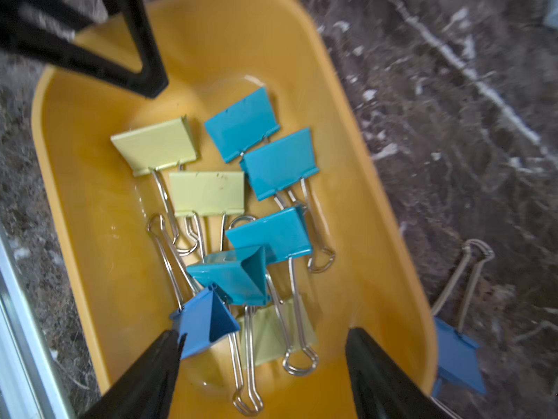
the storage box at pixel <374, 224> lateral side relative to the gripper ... right
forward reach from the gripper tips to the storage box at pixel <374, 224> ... 2.0 inches
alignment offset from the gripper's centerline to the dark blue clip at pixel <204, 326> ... left by 1.4 inches, down by 1.4 inches
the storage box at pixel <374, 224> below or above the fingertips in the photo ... above
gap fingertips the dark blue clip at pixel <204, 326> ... 2.4 inches
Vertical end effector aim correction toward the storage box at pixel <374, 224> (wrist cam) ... up
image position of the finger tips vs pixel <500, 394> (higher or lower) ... higher
